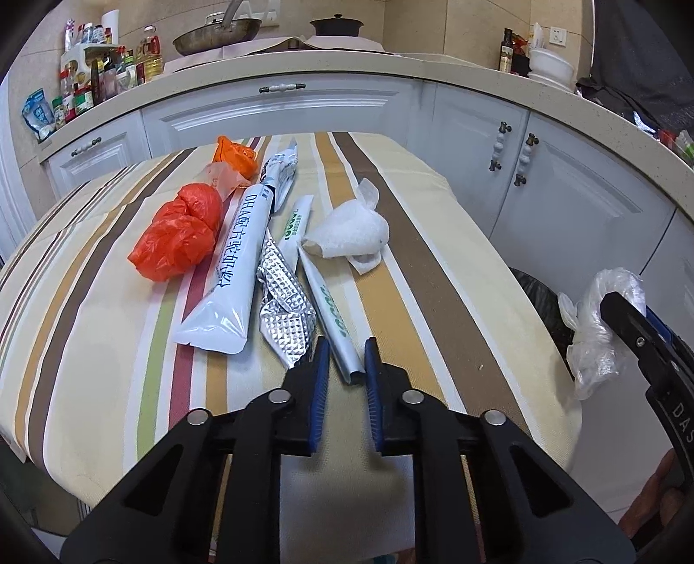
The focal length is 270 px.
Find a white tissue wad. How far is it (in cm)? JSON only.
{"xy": [351, 234], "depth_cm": 15.5}
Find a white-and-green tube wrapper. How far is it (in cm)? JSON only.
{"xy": [330, 313], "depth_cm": 13.3}
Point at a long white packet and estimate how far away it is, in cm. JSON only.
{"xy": [237, 269], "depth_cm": 13.3}
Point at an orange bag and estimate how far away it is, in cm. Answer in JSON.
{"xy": [234, 156], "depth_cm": 24.2}
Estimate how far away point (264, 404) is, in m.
0.07
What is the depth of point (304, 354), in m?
0.12
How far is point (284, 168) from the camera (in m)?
0.23
